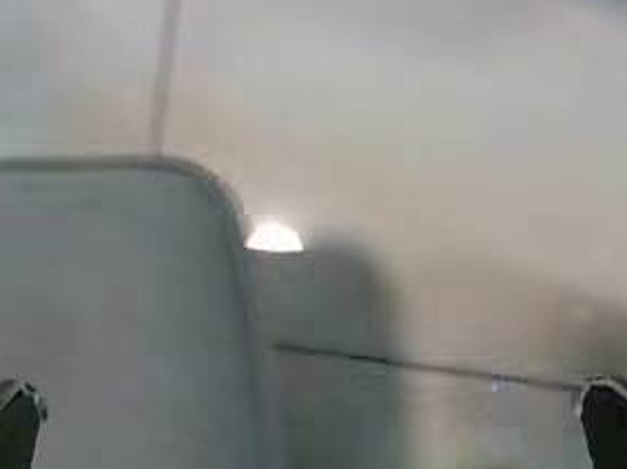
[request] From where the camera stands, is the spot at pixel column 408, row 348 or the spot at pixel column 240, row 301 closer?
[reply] spot at pixel column 240, row 301
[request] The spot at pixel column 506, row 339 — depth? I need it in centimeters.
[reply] 71.1
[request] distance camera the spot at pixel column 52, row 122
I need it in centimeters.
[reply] 80.9
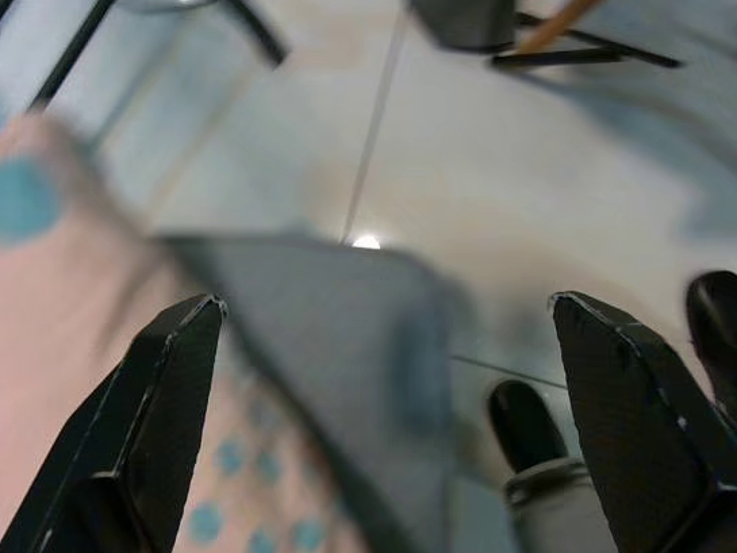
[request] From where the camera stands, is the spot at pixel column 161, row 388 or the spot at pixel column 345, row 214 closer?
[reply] spot at pixel column 161, row 388
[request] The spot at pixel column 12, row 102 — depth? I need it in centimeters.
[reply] 81.9
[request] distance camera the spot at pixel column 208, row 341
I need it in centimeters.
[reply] 10.5
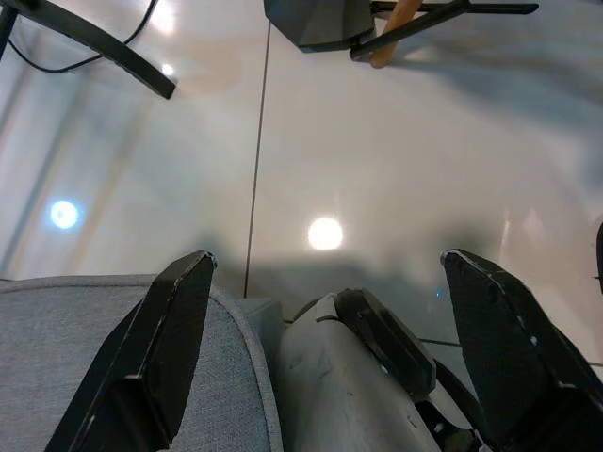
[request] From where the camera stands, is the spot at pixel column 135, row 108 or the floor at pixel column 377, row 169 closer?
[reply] floor at pixel column 377, row 169
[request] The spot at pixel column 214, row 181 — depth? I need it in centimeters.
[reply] 58.7
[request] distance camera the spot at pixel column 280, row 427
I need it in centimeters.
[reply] 18.9
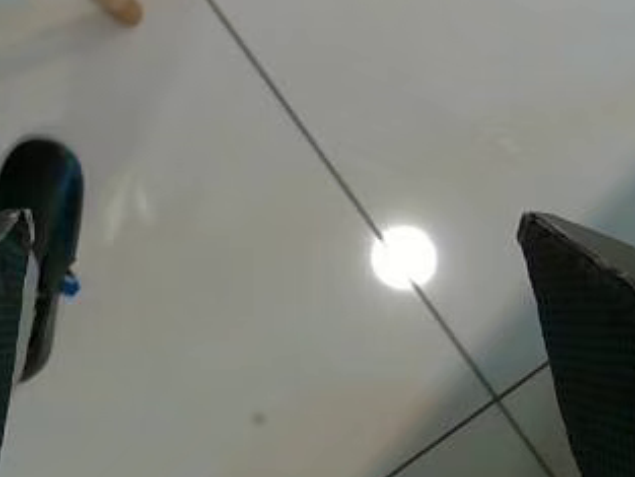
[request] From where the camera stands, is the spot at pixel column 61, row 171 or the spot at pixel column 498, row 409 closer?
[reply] spot at pixel column 61, row 171
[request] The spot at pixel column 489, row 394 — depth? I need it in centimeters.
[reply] 67.8
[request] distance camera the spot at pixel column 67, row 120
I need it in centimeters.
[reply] 60.3
